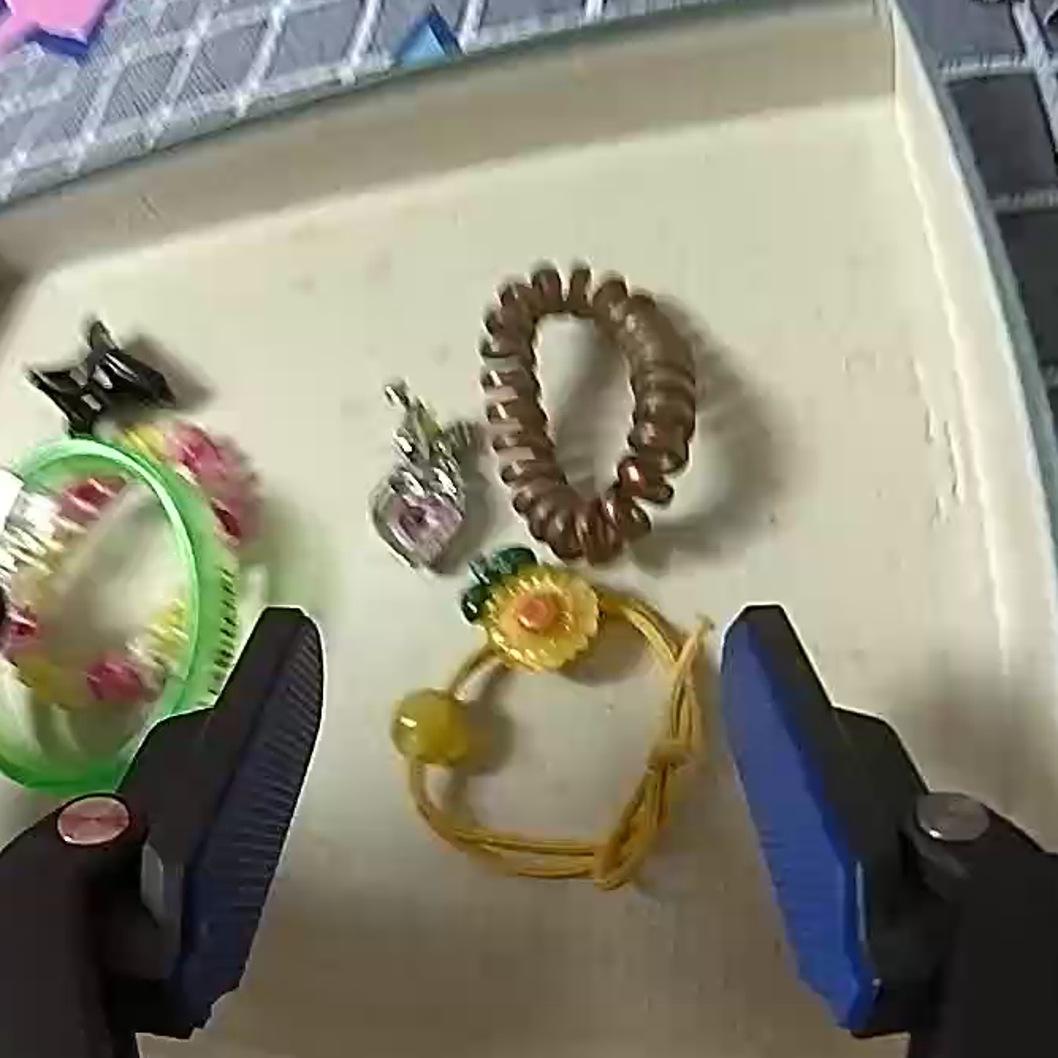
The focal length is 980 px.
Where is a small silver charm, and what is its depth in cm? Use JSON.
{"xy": [415, 510], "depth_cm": 18.5}
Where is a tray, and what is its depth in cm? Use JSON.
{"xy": [767, 160], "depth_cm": 21.0}
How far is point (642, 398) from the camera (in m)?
0.167
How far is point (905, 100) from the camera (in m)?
0.192
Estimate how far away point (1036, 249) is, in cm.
17.6
